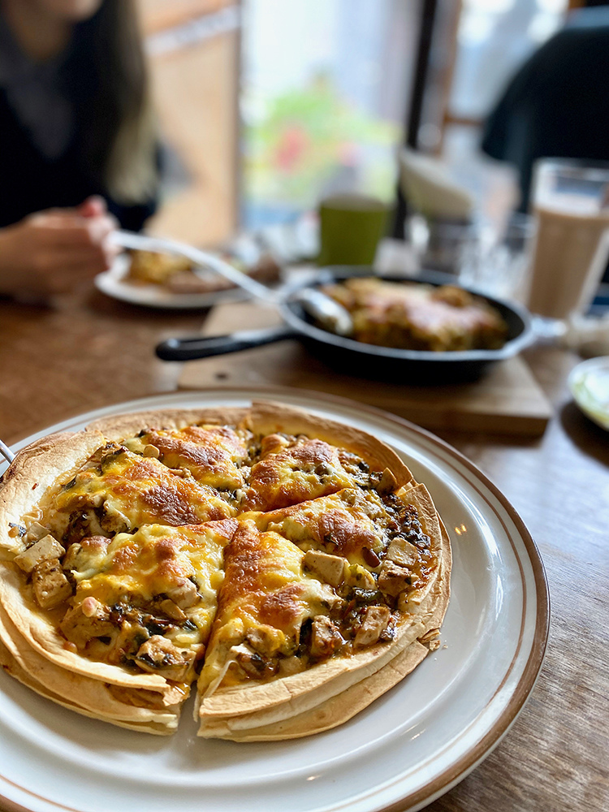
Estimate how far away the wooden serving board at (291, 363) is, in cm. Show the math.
Edges: (185, 363), (547, 424)
True size ≈ 31.7 cm
Apparent size = sqrt((547 - 185)^2 + (424 - 363)^2) = 367 px
Focal length ≈ 610 px
Distance = focal length * true size / apparent size = 610 * 31.7 / 367 = 52.7 cm
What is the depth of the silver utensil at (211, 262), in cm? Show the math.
Edges: (111, 238), (352, 325)
True size ≈ 29.0 cm
Apparent size = sqrt((352 - 111)^2 + (325 - 238)^2) = 256 px
Distance = focal length * true size / apparent size = 610 * 29.0 / 256 = 69.1 cm
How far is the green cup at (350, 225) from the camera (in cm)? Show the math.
Edges: (354, 194), (354, 265)
True size ≈ 9.4 cm
Apparent size = 265 - 194 = 71 px
Distance = focal length * true size / apparent size = 610 * 9.4 / 71 = 80.8 cm
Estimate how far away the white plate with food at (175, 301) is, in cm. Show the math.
Edges: (121, 253), (246, 300)
True size ≈ 15.9 cm
Apparent size = sqrt((246 - 121)^2 + (300 - 253)^2) = 134 px
Distance = focal length * true size / apparent size = 610 * 15.9 / 134 = 72.4 cm
